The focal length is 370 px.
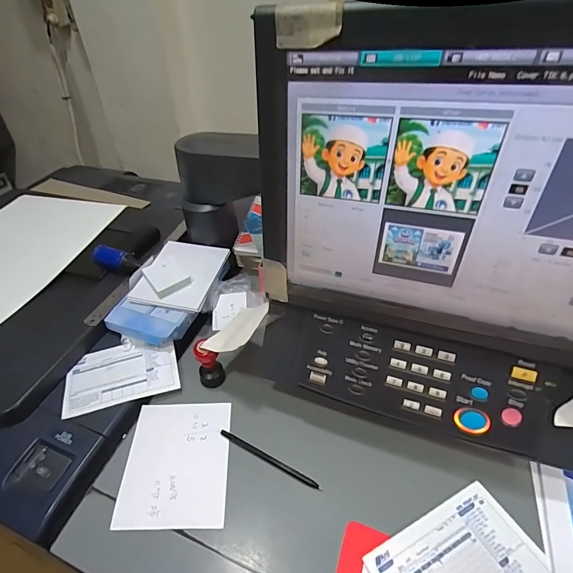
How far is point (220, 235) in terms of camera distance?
68.1 centimetres

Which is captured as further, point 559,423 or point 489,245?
point 559,423

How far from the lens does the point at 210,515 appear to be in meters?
0.41

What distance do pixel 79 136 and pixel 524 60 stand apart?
1.71 m

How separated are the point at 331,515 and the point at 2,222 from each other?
3.180 feet

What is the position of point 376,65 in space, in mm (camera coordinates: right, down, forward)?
(64, -163, 275)

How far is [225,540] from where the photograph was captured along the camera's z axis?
15.70 inches

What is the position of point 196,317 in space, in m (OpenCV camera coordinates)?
(-0.155, 0.052, 0.611)

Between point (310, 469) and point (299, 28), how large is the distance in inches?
17.73

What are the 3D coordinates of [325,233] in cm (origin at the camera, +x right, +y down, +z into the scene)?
(3.6, -5.4, 37.1)

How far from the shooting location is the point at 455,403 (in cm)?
41.1

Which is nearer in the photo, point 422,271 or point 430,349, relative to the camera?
point 422,271

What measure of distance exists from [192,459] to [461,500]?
0.31 meters

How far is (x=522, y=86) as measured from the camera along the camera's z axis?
10.23 inches

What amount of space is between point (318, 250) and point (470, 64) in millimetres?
193

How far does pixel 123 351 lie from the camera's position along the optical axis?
56.2 cm

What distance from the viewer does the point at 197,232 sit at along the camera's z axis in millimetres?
689

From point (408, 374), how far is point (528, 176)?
0.23 meters

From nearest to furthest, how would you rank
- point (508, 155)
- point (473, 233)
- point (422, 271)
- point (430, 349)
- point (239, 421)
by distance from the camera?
point (508, 155) → point (473, 233) → point (422, 271) → point (430, 349) → point (239, 421)

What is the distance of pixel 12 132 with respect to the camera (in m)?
1.80

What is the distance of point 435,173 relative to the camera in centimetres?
30.7

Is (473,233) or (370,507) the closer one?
(473,233)

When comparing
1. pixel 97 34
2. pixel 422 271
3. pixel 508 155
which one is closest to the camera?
pixel 508 155
